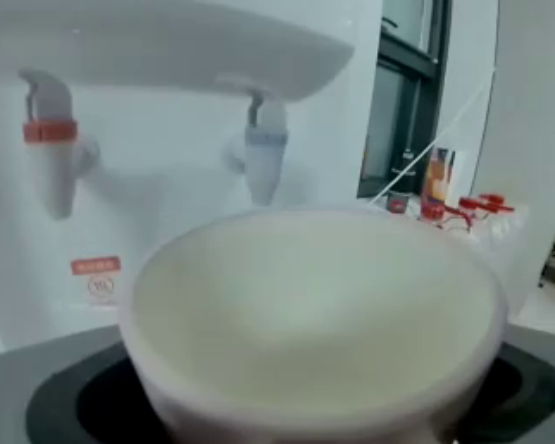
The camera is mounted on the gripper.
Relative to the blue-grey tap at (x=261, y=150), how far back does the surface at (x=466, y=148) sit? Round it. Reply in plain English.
The depth gap between the blue-grey tap at (x=261, y=150) and the farther surface at (x=466, y=148) is 84 centimeters.
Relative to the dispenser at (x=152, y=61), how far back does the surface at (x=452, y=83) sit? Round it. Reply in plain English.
The depth gap between the dispenser at (x=152, y=61) and the farther surface at (x=452, y=83) is 84 centimeters.
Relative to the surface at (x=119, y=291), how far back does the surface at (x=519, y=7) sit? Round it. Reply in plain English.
The depth gap between the surface at (x=119, y=291) and the farther surface at (x=519, y=7) is 42 centimeters.
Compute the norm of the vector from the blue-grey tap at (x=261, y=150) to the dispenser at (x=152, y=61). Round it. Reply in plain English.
Going straight from the blue-grey tap at (x=261, y=150) to the dispenser at (x=152, y=61) covers 9 centimeters.
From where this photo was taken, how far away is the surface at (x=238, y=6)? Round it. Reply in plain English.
Measured from the camera, the surface at (x=238, y=6) is 11 centimeters away.
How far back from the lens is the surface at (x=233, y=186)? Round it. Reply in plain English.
The range from the camera to the surface at (x=233, y=186) is 19 centimeters.
